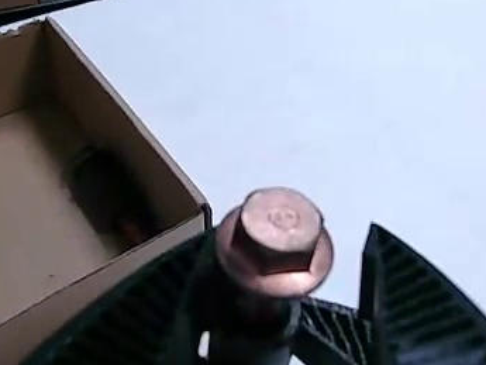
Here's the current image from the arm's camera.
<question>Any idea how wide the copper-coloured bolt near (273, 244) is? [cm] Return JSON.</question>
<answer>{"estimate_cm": 1.9}</answer>
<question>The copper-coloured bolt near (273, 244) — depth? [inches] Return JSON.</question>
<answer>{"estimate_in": 4.2}</answer>
